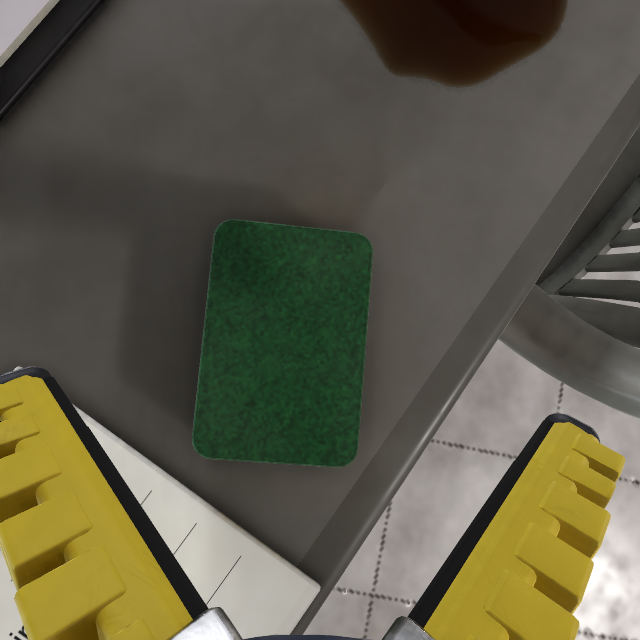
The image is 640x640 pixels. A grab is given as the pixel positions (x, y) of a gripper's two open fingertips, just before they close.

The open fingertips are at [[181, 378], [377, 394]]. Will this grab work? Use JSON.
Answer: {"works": true}

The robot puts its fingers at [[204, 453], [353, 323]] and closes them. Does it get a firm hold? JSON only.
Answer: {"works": false, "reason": "finger_hits_object"}

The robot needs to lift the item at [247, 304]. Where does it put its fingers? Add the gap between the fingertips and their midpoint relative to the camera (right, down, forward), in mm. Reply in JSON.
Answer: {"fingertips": [[184, 334], [381, 351]], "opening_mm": 88, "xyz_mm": [-16, 10, 208]}

